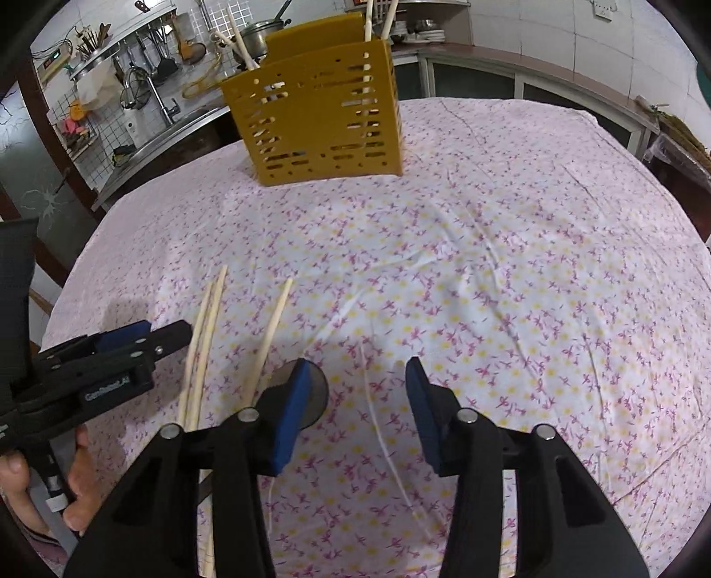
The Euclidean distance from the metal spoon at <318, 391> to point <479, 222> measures 6.3 inches.
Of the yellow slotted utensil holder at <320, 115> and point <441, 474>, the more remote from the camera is the yellow slotted utensil holder at <320, 115>.
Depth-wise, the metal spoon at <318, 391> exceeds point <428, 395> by 1.6 inches.
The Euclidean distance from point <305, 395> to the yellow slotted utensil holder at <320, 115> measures 8.6 inches.
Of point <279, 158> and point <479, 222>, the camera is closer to point <479, 222>.
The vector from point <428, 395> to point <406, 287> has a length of 3.4 inches.
